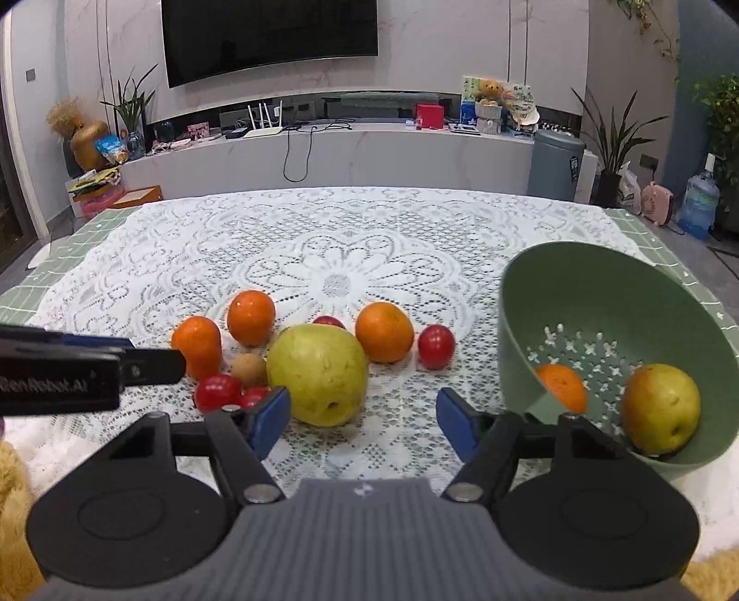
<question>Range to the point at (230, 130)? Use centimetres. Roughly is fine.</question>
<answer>174 cm</answer>
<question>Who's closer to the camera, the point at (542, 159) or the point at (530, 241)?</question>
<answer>the point at (530, 241)</answer>
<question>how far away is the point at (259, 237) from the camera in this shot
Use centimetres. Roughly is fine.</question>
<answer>43 cm</answer>
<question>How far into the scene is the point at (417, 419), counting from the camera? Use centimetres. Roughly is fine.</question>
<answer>22 cm</answer>
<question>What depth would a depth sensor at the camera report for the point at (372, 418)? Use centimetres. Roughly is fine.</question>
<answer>22 cm</answer>
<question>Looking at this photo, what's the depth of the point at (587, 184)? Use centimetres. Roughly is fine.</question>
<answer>151 cm</answer>
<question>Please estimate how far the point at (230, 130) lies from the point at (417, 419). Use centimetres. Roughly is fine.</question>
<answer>207 cm</answer>
